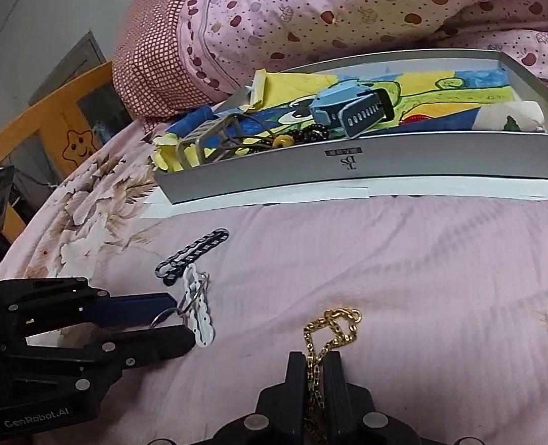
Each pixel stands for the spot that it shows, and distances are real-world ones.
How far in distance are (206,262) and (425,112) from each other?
230 mm

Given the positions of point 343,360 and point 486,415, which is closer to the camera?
point 486,415

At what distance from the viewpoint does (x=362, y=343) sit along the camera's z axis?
4.49 inches

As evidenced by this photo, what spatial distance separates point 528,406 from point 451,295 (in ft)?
0.19

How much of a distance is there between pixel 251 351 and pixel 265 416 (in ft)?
0.20

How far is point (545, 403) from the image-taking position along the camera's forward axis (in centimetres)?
5.9

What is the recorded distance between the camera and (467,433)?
0.07 meters

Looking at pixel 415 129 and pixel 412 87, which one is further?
pixel 412 87

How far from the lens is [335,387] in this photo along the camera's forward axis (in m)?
0.09

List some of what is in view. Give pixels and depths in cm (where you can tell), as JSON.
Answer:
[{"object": "pink bedsheet", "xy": [494, 294], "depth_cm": 10.3}, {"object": "gold chain bracelet", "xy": [328, 328]}]

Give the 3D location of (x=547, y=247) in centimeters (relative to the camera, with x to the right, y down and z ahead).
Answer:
(12.8, 0.5, 10.6)

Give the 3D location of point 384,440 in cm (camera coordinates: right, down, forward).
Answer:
(2.7, 5.3, 5.9)

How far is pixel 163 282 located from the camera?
0.656 feet

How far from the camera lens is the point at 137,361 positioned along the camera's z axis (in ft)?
0.44

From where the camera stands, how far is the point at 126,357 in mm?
131

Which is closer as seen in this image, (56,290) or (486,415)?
(486,415)

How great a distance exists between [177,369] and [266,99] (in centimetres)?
36.7

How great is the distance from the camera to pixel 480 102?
23.8cm
